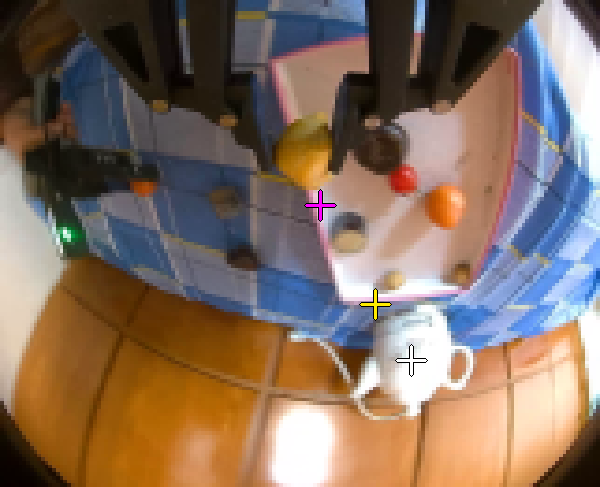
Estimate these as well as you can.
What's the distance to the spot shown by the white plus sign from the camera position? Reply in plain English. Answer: I'd say 292 mm.
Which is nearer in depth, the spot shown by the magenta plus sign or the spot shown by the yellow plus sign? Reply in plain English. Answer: That would be the spot shown by the magenta plus sign.
